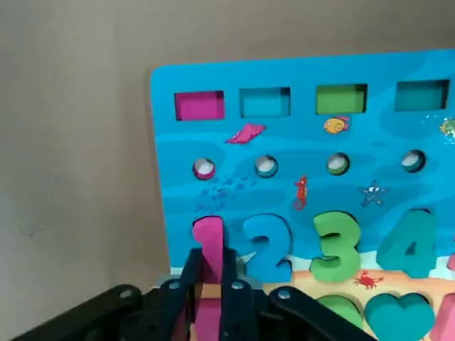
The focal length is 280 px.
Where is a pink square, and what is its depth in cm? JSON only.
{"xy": [193, 106], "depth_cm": 14.4}
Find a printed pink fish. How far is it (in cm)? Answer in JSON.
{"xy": [250, 131], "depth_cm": 14.4}
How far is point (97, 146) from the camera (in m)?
0.154
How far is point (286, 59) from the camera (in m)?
0.136
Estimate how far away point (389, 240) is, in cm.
15.4
